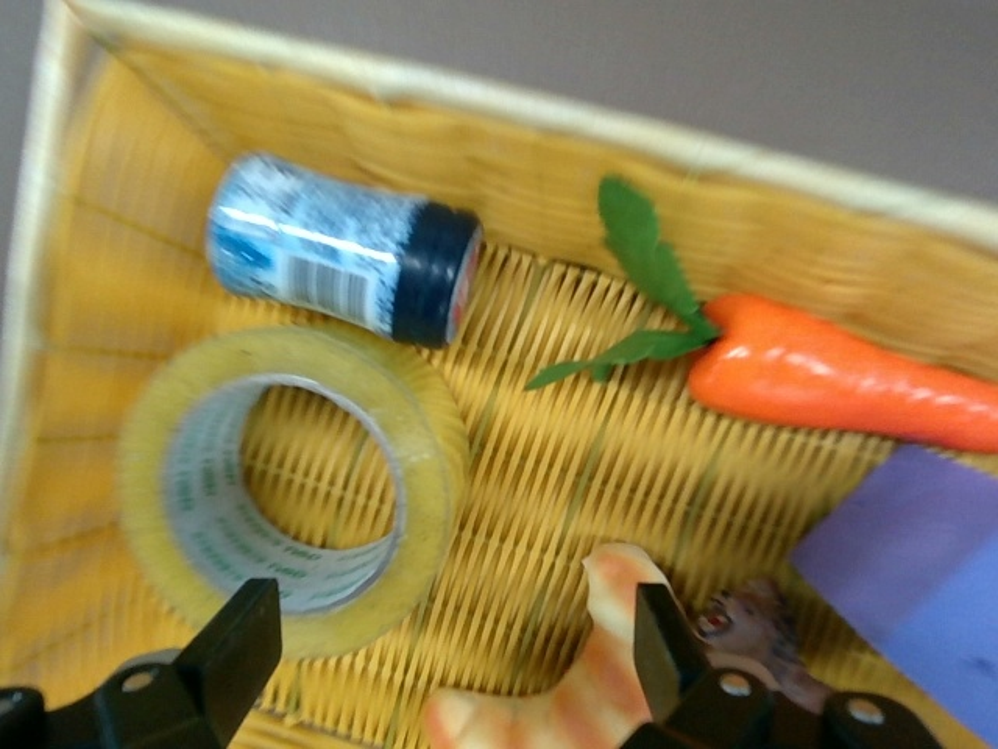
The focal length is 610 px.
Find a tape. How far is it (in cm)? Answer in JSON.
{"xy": [198, 534], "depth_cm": 20.8}
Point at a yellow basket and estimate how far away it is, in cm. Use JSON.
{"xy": [150, 97], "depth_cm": 19.1}
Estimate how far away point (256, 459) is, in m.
0.25
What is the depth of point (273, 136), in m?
0.20
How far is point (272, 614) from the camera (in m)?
0.14
